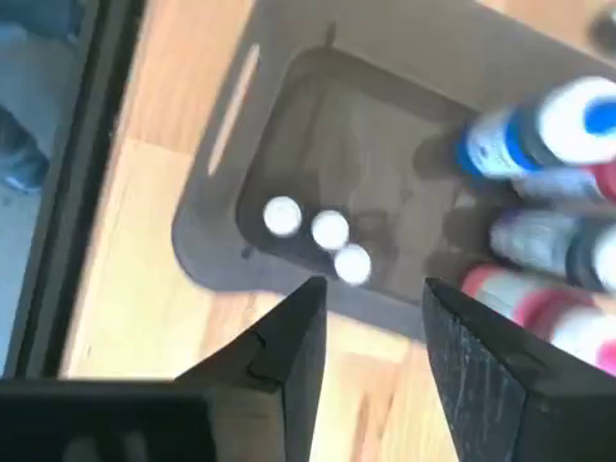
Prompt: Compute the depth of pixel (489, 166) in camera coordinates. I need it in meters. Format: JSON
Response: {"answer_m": 0.195}

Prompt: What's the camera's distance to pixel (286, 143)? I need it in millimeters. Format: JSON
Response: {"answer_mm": 231}

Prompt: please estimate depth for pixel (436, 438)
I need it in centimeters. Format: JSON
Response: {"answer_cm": 25.0}

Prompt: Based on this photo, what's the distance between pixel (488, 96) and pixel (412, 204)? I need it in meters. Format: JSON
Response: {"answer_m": 0.076}

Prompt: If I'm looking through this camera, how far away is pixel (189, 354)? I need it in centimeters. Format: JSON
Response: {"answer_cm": 23.8}

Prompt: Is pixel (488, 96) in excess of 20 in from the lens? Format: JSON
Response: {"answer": false}

